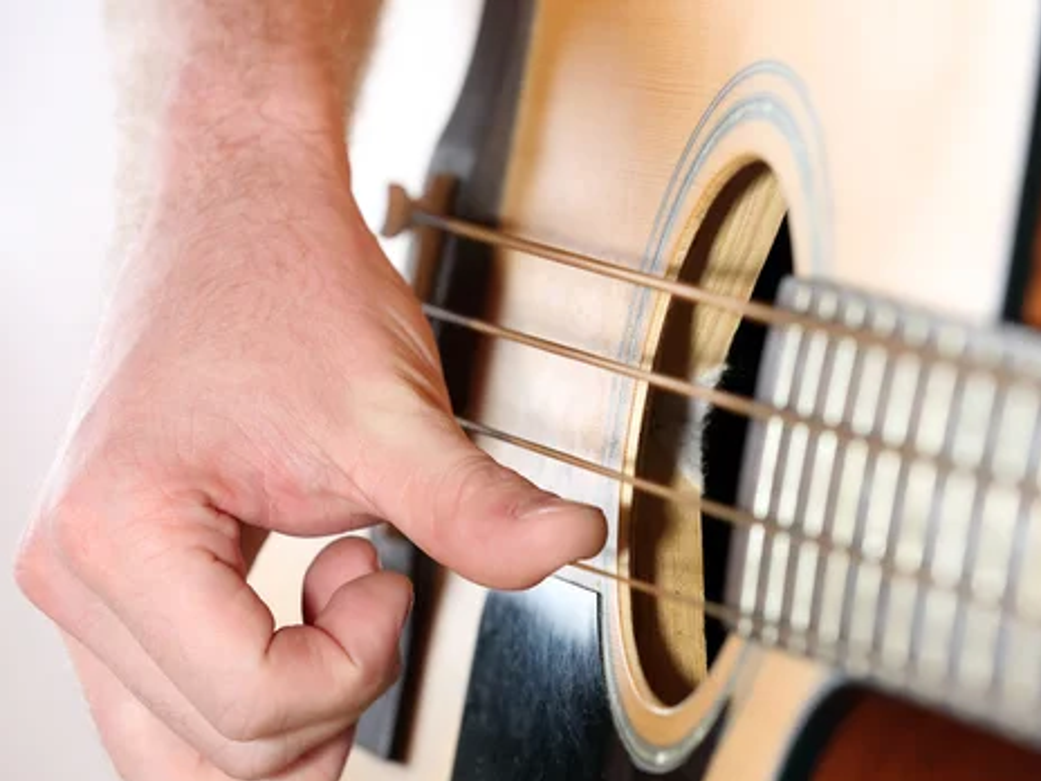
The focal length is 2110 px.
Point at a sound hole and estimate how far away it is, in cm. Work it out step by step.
Location: (703, 429)
Edge pixels: (658, 699), (752, 164)
Apparent size = sqrt((752 - 658)^2 + (699 - 164)^2) = 543 px
Real size ≈ 10.8 cm
Depth = focal length * real size / apparent size = 2110 * 10.8 / 543 = 42.0 cm
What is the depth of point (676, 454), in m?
0.421
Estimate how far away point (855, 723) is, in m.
0.372
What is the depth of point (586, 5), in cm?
44.1
